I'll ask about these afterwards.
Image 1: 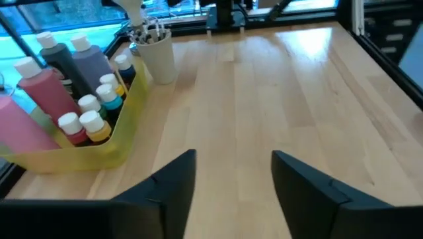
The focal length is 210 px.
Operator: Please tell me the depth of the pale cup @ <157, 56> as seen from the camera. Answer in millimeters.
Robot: About 470 mm
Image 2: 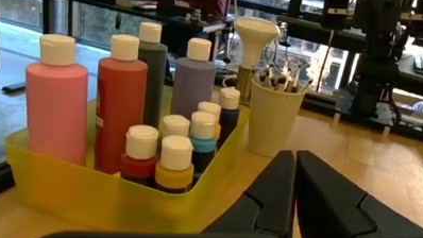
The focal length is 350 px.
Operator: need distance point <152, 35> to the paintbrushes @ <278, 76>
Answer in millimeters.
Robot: About 181 mm
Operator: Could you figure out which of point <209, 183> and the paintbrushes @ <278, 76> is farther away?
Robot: The paintbrushes @ <278, 76>
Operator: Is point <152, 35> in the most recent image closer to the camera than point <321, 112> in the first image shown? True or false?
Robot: False
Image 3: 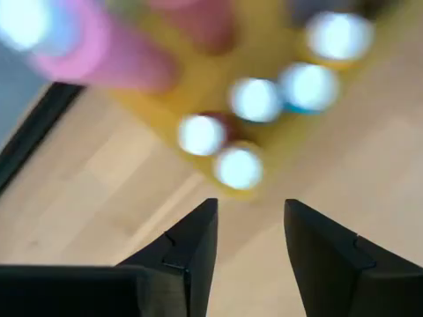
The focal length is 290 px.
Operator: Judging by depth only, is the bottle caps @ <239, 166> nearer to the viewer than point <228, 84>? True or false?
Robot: True
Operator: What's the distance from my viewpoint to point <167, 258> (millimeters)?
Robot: About 62 mm
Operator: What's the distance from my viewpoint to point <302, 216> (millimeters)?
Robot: About 87 mm
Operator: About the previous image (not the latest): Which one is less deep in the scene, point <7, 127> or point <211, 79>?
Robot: Point <211, 79>
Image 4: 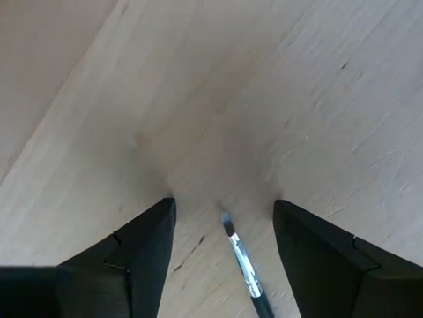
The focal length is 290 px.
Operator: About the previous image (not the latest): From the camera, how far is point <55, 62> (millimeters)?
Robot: About 159 mm
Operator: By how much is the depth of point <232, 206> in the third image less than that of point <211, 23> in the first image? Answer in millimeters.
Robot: 406 mm
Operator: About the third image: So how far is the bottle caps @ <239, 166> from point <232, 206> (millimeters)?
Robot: About 120 mm
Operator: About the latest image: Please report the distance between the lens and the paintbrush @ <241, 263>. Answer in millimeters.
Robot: About 103 mm
